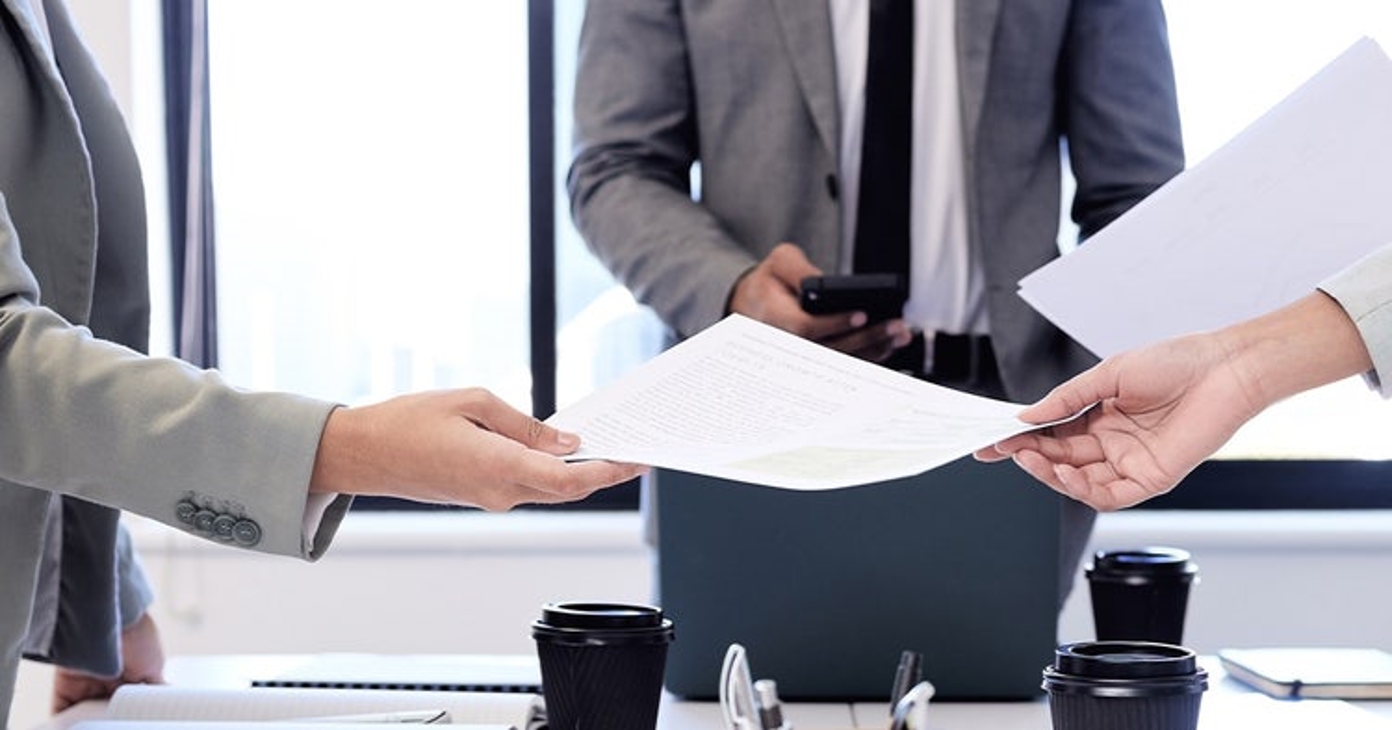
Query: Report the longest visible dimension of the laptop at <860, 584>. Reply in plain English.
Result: close to 1.0 ft
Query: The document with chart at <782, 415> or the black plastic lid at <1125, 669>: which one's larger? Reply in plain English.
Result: The document with chart, at its longest.
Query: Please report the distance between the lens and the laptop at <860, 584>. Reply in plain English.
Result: Estimated at 5.8 ft.
